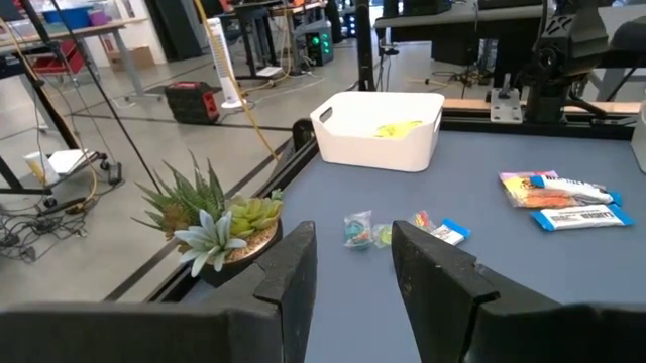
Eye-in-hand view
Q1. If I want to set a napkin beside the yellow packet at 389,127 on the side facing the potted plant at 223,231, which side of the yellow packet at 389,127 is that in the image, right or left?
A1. Left

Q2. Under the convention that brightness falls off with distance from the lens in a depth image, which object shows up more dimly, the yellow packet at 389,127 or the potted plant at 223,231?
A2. The yellow packet

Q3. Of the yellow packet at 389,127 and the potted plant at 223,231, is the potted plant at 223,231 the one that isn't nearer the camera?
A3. No

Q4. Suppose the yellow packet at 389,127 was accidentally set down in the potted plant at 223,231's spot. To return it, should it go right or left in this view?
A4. Right

